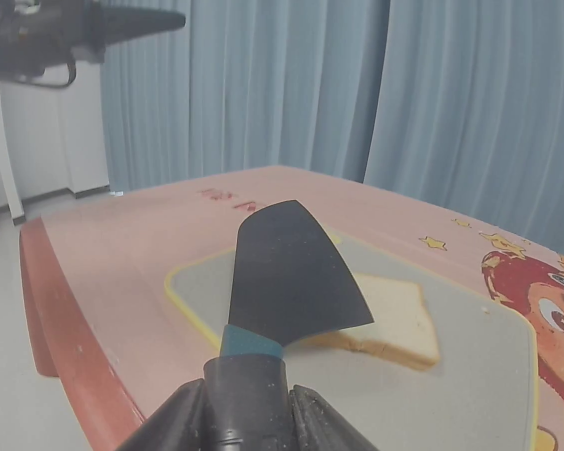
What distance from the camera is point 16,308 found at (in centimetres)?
96.9

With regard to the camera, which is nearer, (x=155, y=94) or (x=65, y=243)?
(x=65, y=243)

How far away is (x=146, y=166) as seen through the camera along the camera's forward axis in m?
2.209

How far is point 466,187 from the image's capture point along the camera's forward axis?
0.868 m

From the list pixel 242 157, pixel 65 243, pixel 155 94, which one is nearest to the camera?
pixel 65 243

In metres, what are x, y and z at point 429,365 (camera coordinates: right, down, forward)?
(0.086, 0.077, 0.125)

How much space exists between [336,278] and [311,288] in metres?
0.017

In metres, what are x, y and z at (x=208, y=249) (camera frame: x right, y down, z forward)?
(-0.070, 0.022, 0.240)

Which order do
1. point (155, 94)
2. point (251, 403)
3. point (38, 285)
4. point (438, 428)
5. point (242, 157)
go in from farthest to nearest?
point (155, 94)
point (242, 157)
point (38, 285)
point (438, 428)
point (251, 403)

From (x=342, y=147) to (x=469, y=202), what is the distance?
53.6cm

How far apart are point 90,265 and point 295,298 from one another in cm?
19.3

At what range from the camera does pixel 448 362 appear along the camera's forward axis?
13.3cm

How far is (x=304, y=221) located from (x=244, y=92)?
55.31 inches

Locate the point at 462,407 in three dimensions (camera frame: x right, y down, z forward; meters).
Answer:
(0.099, 0.093, 0.103)

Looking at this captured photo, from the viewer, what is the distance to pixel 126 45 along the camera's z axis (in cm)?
191.4

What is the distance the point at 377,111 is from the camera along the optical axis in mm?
922

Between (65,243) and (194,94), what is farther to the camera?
(194,94)

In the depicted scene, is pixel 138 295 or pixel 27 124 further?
pixel 27 124

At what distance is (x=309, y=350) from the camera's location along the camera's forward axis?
13.7cm

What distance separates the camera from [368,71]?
0.934m

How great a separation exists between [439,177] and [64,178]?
3742 millimetres

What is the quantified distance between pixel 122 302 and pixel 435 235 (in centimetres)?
37.8

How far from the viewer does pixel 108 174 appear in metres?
2.872
